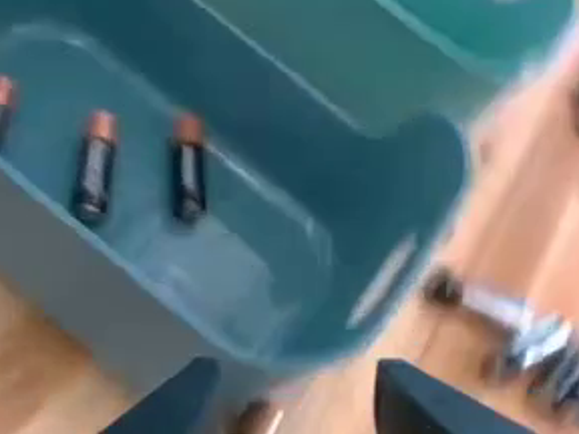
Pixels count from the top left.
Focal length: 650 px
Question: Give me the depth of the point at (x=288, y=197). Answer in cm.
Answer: 28.9 cm.

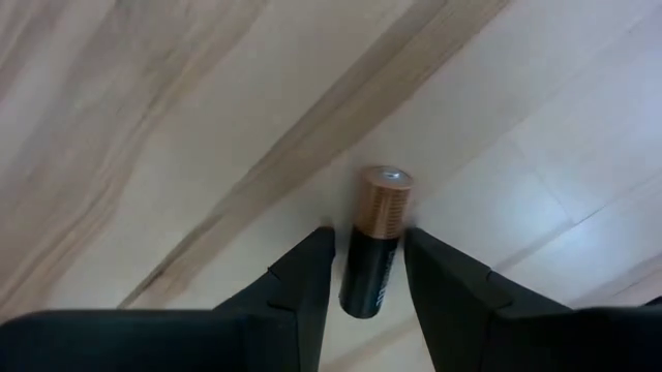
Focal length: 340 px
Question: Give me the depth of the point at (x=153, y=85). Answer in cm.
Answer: 7.8 cm.

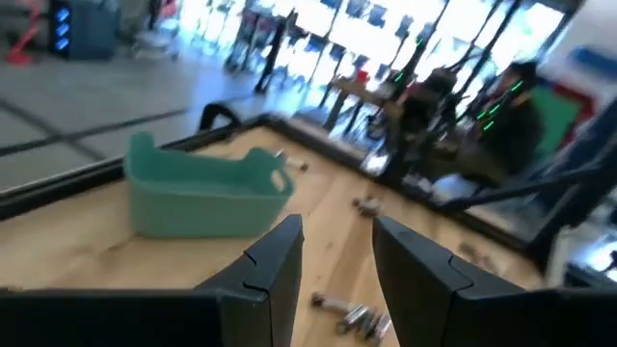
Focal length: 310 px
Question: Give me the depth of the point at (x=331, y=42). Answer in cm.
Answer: 352.9 cm.

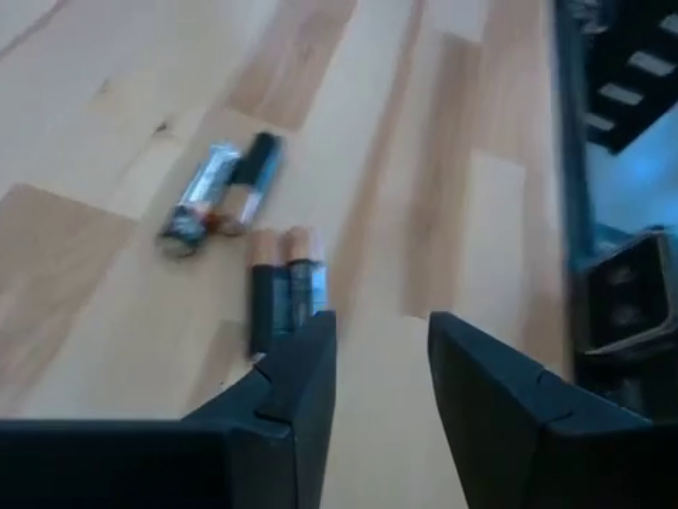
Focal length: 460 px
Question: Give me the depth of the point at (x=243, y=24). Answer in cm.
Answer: 24.9 cm.

